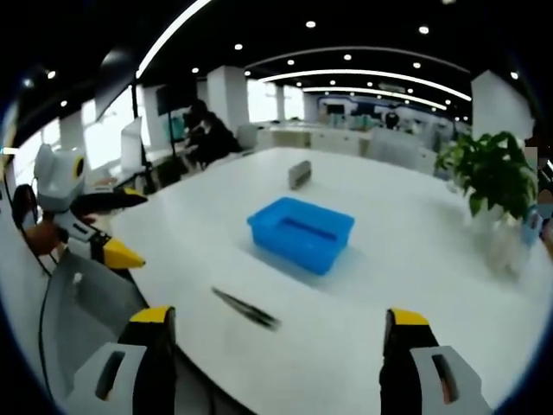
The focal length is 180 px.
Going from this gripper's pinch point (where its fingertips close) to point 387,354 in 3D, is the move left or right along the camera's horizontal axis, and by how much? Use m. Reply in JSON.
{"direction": "right", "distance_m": 0.056}

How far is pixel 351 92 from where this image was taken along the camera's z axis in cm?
407.9

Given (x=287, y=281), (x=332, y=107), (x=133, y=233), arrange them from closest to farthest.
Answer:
(x=287, y=281) < (x=133, y=233) < (x=332, y=107)

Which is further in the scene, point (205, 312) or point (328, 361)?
point (205, 312)

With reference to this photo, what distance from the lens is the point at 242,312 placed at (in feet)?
0.766

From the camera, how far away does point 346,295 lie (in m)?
0.248

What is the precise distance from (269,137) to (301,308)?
3185 millimetres

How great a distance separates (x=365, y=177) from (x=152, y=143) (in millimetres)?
4259

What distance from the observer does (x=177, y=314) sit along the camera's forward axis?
0.729 ft

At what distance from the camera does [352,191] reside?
556mm

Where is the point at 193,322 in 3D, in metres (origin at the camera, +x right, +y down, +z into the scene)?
(-0.123, 0.149, 0.214)

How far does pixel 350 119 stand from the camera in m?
3.909

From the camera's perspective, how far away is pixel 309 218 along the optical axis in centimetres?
38.2

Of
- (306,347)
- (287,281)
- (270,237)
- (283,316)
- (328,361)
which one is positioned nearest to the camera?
(328,361)

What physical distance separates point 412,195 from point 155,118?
4.537 meters

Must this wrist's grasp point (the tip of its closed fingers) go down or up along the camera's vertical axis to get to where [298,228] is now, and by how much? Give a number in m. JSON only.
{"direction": "up", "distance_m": 0.041}

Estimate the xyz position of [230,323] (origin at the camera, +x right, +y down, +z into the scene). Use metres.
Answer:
(-0.067, 0.144, 0.217)

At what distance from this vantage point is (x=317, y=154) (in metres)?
1.005

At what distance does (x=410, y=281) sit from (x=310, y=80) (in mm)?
5888

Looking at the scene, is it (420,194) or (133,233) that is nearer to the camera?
(133,233)

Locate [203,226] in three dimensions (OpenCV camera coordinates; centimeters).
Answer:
(-18.7, 1.7, 42.6)

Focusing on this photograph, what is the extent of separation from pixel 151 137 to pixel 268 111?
3245 mm

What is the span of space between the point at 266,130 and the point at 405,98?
3828 mm

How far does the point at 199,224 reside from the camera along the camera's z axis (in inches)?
17.06

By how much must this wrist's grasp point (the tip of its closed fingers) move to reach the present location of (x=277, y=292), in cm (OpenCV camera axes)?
(-0.6, 5.0, 13.7)

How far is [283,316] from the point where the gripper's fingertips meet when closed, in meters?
0.125

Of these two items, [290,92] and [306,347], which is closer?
[306,347]
